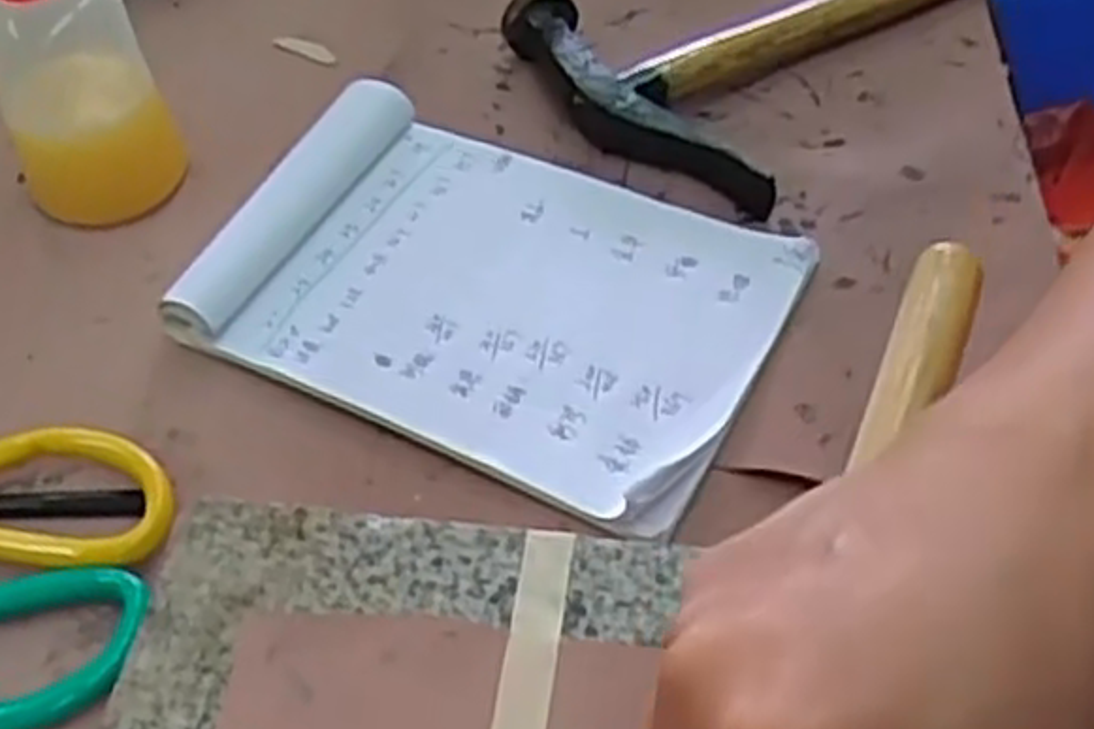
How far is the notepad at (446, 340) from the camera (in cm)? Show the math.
Endpoints: (254, 190), (741, 407)
Real size ≈ 19.7 cm
Apparent size = √((741 - 254)² + (407 - 190)²) = 533 px
Focal length ≈ 1300 px
Distance = focal length × real size / apparent size = 1300 × 19.7 / 533 = 48.0 cm
